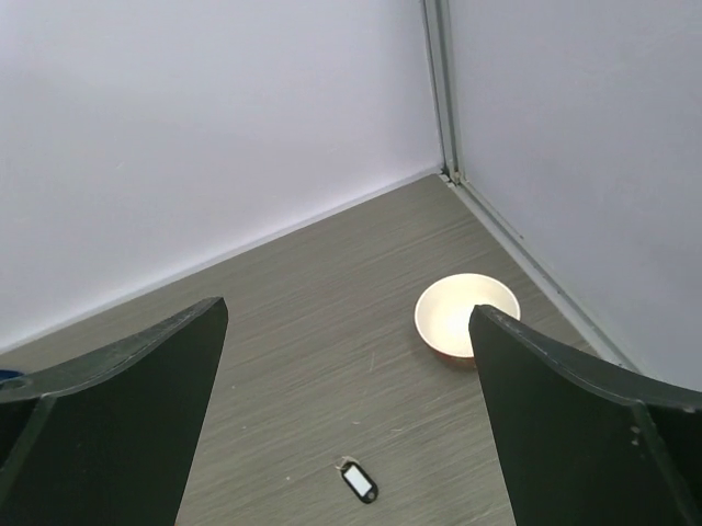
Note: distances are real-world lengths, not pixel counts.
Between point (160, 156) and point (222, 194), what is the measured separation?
4.39 inches

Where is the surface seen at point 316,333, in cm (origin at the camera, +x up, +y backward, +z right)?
(-9.9, -59.6, -5.0)

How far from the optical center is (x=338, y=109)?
2.237 feet

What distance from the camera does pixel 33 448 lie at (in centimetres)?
6.2

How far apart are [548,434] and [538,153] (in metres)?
0.495

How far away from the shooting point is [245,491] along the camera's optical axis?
471 millimetres

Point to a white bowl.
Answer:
[466,318]

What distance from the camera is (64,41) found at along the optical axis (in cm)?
52.5

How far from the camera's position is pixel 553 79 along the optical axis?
1.437ft

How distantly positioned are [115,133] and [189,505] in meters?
0.501

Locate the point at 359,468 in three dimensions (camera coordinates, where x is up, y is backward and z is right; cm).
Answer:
(-21.9, -45.4, 0.7)

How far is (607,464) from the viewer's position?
0.232 feet

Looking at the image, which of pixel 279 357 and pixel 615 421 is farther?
pixel 279 357

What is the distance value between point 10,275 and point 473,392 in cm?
74.0

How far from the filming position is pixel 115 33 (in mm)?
535

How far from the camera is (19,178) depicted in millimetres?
608

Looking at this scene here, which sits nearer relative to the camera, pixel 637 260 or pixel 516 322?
pixel 516 322

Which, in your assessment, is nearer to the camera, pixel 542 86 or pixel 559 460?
pixel 559 460

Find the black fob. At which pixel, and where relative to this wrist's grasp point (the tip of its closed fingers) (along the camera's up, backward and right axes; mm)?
(358, 482), offset (-211, -295, 8)
